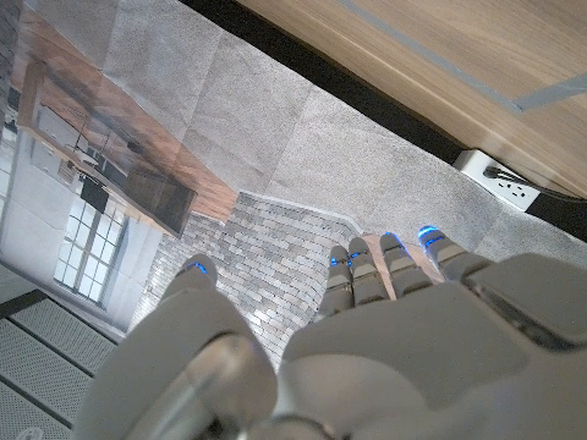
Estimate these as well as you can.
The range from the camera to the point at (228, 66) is 57.5 centimetres.
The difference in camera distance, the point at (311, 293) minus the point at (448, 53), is 32.1 centimetres.
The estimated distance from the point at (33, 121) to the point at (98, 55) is 24.5 centimetres.
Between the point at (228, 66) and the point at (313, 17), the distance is 22.1 centimetres.
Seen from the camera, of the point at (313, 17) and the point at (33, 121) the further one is the point at (33, 121).
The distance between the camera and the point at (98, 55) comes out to 62.9 centimetres.
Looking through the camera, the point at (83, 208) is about 70.6 centimetres away.
